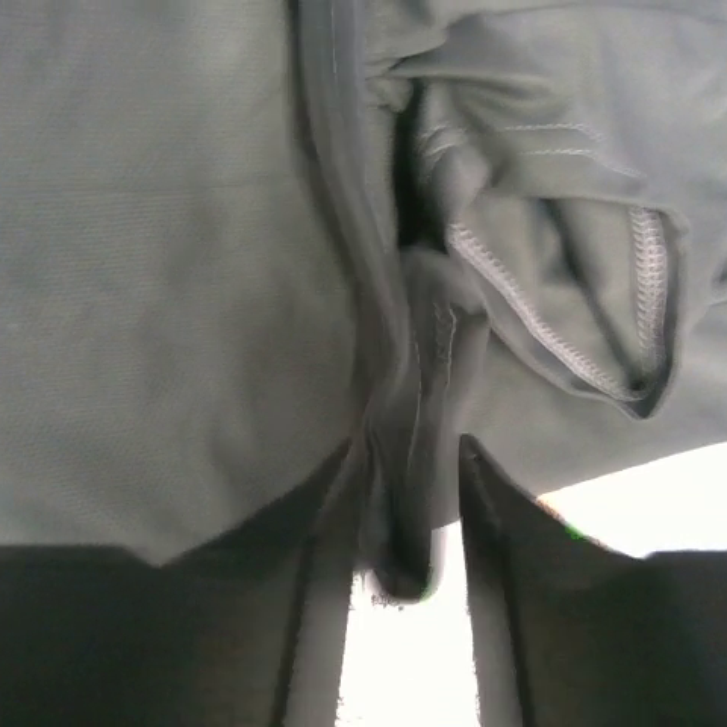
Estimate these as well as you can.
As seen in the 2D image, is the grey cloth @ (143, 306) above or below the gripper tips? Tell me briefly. The grey cloth @ (143, 306) appears above the gripper tips in the 2D image.
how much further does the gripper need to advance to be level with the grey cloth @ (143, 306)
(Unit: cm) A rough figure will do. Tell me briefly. 3 centimetres from the fingertips.
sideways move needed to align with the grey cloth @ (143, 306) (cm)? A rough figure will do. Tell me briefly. 7 centimetres left, approximately.
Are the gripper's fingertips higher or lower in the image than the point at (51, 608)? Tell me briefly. In the image, the gripper's fingertips appear higher than the point at (51, 608).
